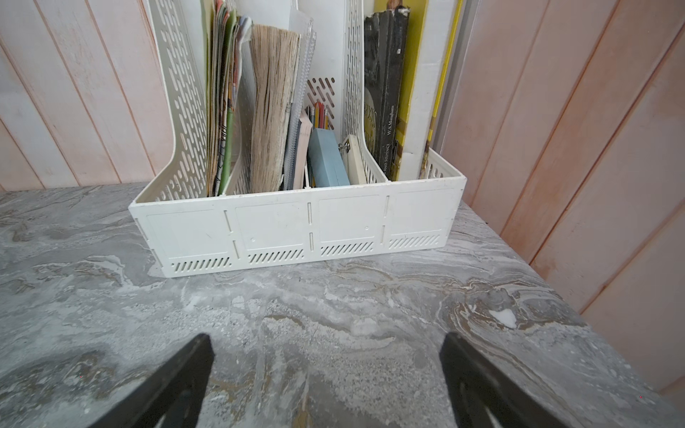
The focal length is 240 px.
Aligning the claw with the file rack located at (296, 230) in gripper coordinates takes 3.5 cm left and 3.9 cm down.
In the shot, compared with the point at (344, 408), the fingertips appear higher.
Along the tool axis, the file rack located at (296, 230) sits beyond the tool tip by 14.9 cm.
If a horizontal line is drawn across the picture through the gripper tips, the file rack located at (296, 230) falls above it.
